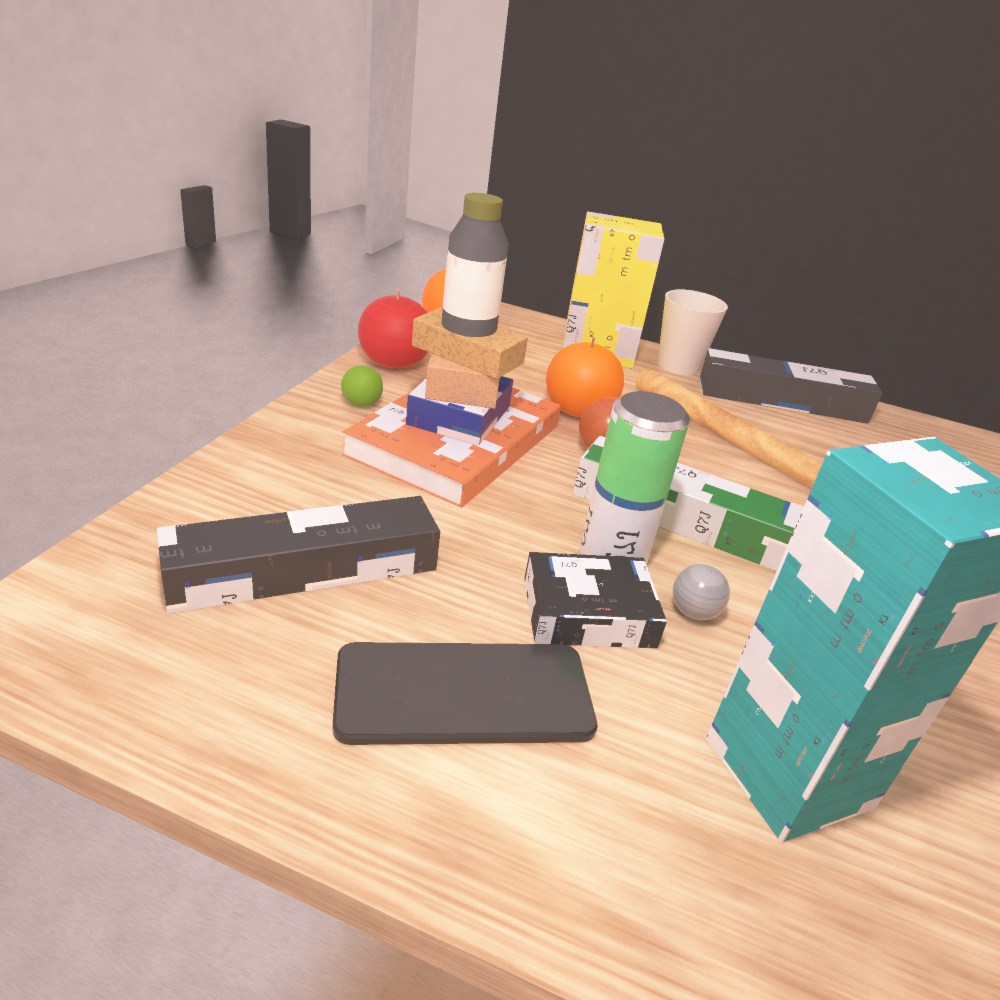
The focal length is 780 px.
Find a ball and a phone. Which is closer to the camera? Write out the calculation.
Ball: at (701, 592), depth ≈ 53.9 cm
Phone: at (461, 694), depth ≈ 46.8 cm
Depths: 46.8 < 53.9
Closer to the camera: phone
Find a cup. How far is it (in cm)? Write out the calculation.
Position in the image: (688, 330)
Edges: (687, 374), (697, 291)
Span in the image = √((697 - 687)² + (374 - 291)²) = 84 px
True span ≈ 10.1 cm
Distance from the camera = focal length × true span / span in the image = 780 × 10.1 / 84 = 93.8 cm
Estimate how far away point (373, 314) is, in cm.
79.3
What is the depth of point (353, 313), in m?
2.776
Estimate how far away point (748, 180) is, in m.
1.002
